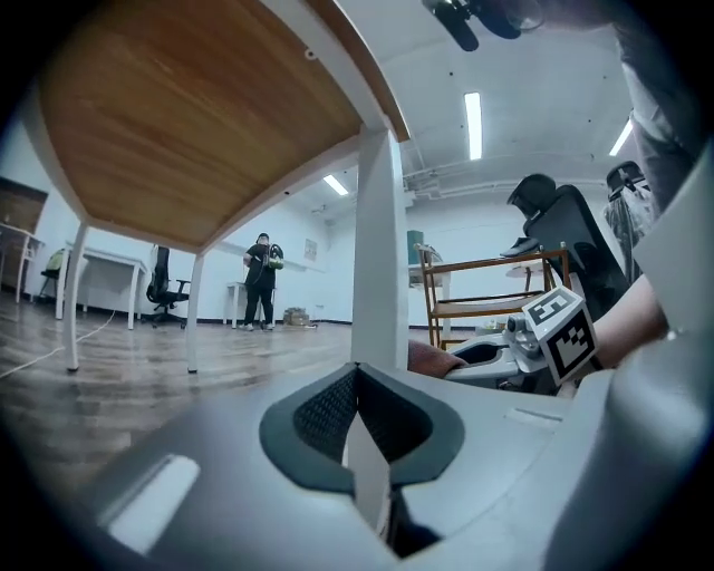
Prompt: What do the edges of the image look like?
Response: The image has a curved fisheye look with dark corners.

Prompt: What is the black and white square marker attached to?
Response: The hand-held grey device

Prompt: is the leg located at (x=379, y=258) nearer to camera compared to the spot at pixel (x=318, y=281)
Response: yes

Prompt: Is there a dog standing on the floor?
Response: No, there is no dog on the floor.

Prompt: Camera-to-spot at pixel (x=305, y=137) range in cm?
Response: roughly 24.5 centimeters

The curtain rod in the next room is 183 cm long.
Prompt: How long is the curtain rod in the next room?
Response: The curtain rod in the next room is 183 cm long.

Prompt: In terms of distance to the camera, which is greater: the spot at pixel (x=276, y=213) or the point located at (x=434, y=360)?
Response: the spot at pixel (x=276, y=213)

